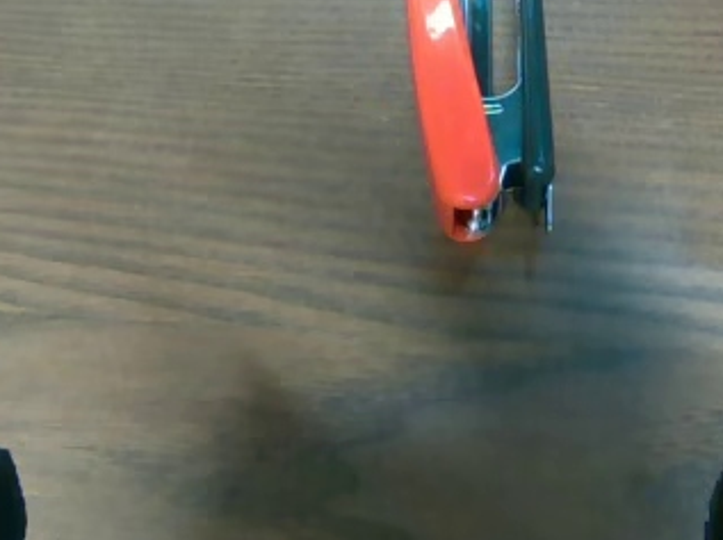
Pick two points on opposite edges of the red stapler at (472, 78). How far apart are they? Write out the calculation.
Physical span ≈ 3.6 cm
Endpoints: (415, 83), (547, 73)
Apparent span = √((547 − 415)² + (83 − 73)²) = 132 px
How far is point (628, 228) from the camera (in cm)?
19.2
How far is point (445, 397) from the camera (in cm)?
17.8
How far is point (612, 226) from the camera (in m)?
0.19
